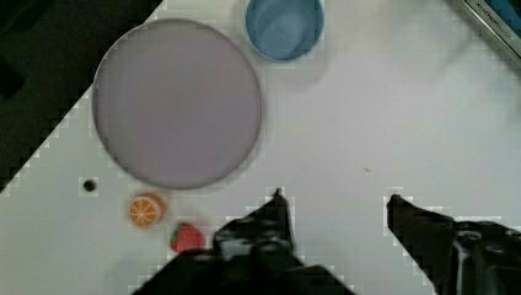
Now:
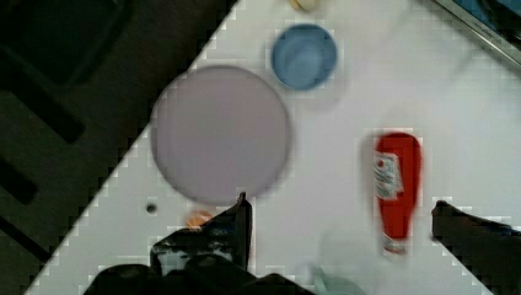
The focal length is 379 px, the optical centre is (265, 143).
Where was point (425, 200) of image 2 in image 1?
hidden
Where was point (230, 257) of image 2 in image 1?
on the gripper
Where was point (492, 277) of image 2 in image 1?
on the gripper
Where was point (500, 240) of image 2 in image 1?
on the gripper
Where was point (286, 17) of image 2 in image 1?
out of view
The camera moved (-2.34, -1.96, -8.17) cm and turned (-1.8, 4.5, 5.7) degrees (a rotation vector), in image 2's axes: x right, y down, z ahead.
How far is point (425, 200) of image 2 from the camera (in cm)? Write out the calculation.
In image 1: hidden, so can't triangulate
Depth ≈ 62.3 cm
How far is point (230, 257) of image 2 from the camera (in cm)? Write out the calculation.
In image 1: it moves with the camera, so can't triangulate
Depth ≈ 11.0 cm
